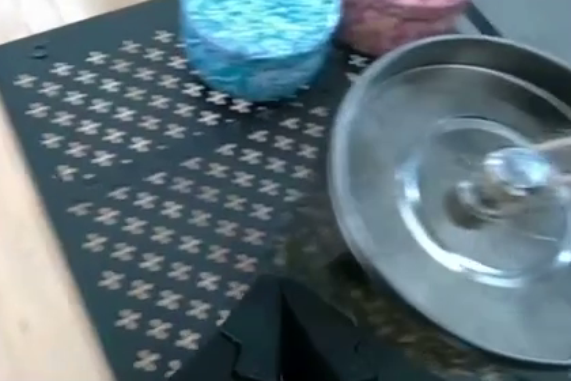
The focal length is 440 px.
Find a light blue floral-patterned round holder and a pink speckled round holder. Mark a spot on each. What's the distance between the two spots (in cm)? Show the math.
Light blue floral-patterned round holder: pixel (258, 21), depth ≈ 16.1 cm
Pink speckled round holder: pixel (397, 10), depth ≈ 17.8 cm
Difference across the image ≈ 5.9 cm
Depth difference = 17.8 − 16.1 = 1.7 cm
Total distance = √(difference across the image² + depth difference²) = √(5.9² + 1.7²) = 6.1 cm
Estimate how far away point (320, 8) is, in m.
0.167
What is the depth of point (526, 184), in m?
0.160
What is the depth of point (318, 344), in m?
0.072
